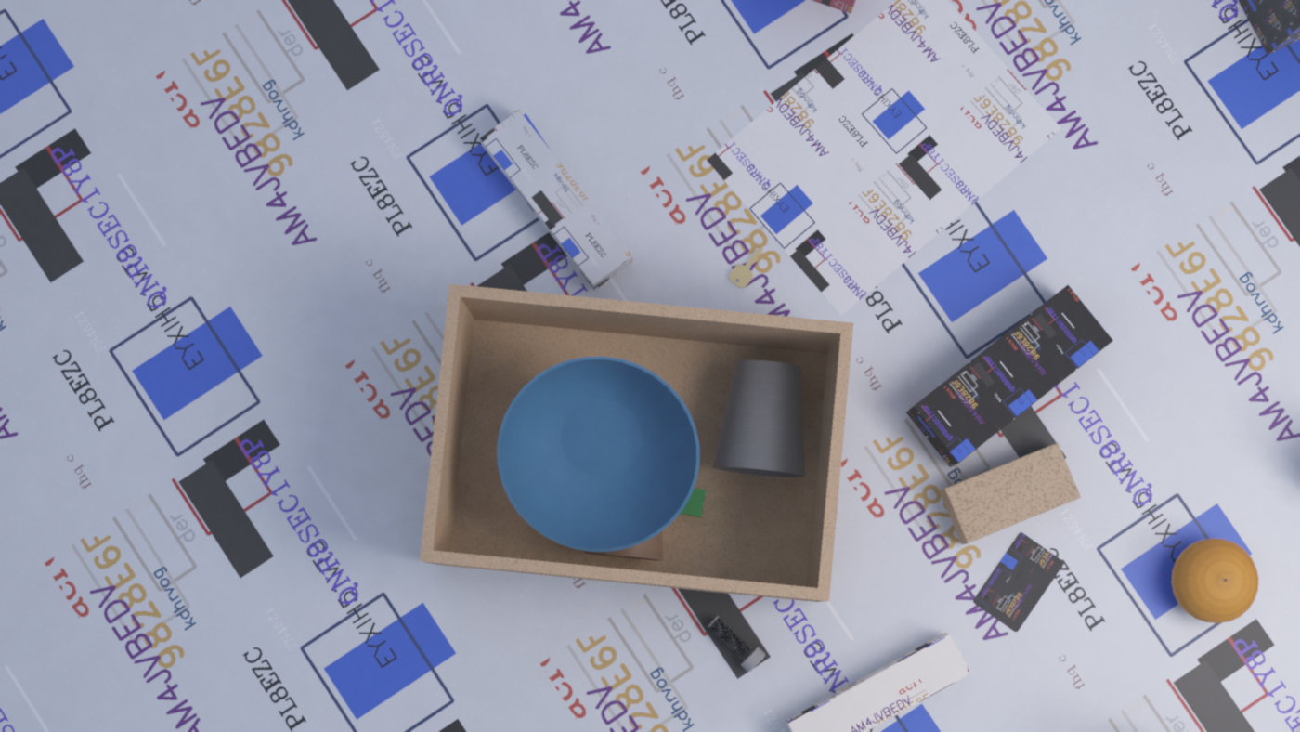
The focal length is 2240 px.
[INFO] range to the box seen at column 886, row 690: 2.19 m
[INFO] real distance the box seen at column 886, row 690 to pixel column 811, row 186: 0.51 m
[INFO] viewer distance to pixel column 960, row 403: 2.19 m
[INFO] depth at pixel column 104, row 423: 2.26 m
[INFO] pixel column 947, row 436 ↔ pixel column 946, row 403 distance: 0.03 m
